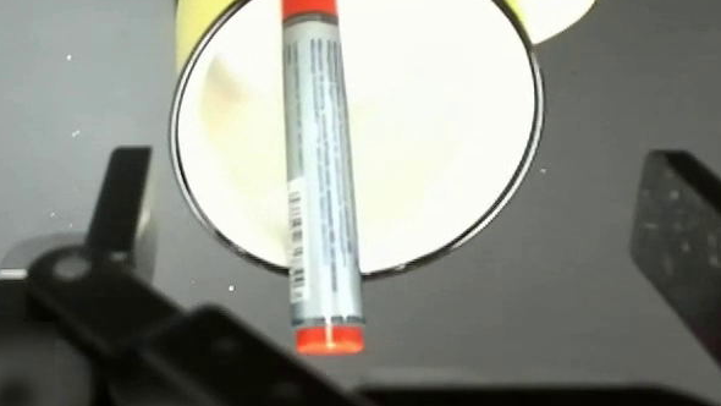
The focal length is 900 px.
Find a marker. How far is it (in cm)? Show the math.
Position in the image: (319, 158)
Edge pixels: (285, 169), (351, 164)
Apparent size = sqrt((351 - 285)^2 + (169 - 164)^2) = 66 px
Actual size ≈ 1.8 cm
Depth = focal length * actual size / apparent size = 900 * 1.8 / 66 = 24.5 cm
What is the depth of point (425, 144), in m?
0.26
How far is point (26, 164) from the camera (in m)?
0.33
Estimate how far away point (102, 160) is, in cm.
32.8
